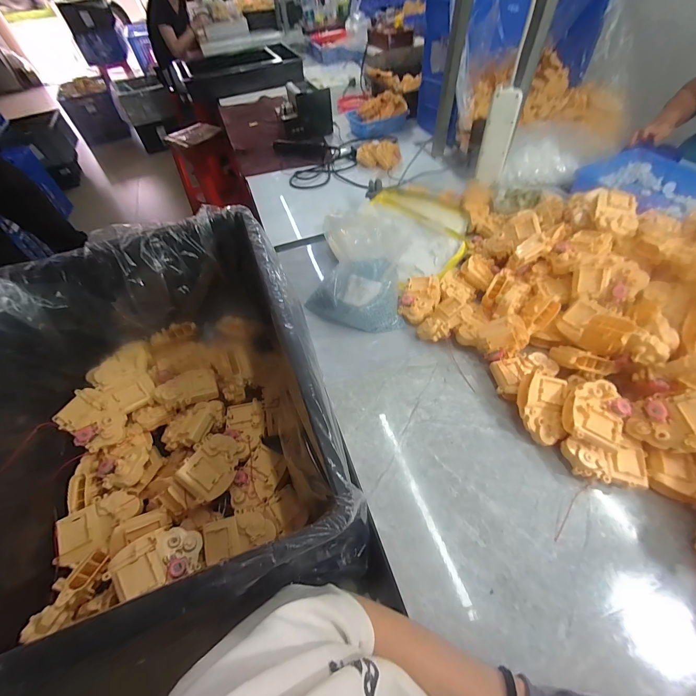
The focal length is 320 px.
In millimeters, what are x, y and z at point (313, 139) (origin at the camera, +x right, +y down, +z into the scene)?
(-126, -767, 1164)

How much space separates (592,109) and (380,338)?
1.166 metres

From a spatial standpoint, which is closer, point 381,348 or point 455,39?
point 381,348

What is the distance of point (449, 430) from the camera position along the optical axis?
0.493 metres

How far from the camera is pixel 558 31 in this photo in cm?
108.3

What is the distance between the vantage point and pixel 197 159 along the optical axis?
2004 mm

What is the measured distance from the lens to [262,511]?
0.423 metres

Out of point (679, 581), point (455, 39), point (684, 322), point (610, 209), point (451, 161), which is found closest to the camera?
point (679, 581)

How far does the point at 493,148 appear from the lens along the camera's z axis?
723mm

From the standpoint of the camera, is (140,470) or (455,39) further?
(455,39)

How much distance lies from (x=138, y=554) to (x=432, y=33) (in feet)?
4.886

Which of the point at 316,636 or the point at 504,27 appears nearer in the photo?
the point at 316,636

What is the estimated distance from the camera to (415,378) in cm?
54.7

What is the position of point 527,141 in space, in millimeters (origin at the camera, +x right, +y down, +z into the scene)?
(481, -554, 846)

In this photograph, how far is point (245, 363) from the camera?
59.6cm

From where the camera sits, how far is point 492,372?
1.737ft

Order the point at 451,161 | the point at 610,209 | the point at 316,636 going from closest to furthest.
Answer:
the point at 316,636
the point at 610,209
the point at 451,161

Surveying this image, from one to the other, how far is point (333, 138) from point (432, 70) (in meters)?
0.385

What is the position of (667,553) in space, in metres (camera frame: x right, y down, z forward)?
(0.392, 0.252, 0.388)

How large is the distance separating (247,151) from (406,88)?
0.734m

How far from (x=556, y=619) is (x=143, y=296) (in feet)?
2.468

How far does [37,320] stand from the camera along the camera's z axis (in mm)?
510

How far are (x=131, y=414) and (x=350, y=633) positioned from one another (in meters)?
0.467
